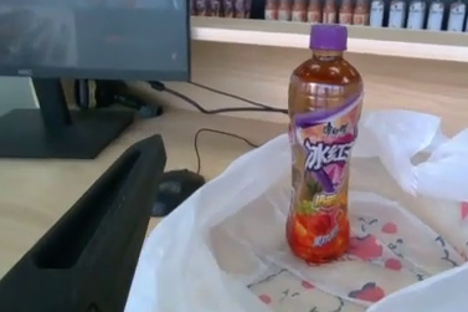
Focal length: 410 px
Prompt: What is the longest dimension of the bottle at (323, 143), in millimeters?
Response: around 213 millimeters

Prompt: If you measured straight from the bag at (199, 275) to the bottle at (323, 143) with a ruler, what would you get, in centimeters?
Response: About 14.1 centimeters apart.

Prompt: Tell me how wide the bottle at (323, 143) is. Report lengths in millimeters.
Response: It measures about 53 millimeters.

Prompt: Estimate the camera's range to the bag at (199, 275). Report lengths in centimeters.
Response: That's 31.6 centimeters.

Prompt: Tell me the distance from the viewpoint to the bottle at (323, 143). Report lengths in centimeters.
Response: 32.2 centimeters from the camera.

